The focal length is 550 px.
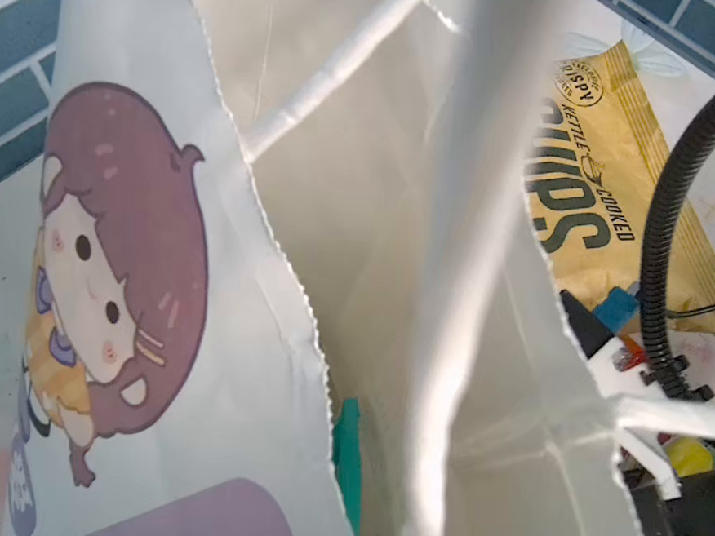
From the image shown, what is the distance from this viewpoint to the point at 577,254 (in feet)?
1.08

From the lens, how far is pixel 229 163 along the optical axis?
0.321 feet

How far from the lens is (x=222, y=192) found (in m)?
0.10

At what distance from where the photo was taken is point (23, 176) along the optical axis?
421 millimetres

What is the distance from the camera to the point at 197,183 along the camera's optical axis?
0.10 m

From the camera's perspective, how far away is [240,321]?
0.312ft

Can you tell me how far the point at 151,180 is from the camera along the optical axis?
0.11 meters

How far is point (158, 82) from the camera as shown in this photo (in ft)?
0.35

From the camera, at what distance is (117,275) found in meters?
0.12

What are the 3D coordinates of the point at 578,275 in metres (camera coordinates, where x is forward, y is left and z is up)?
(0.322, -0.128, -0.007)
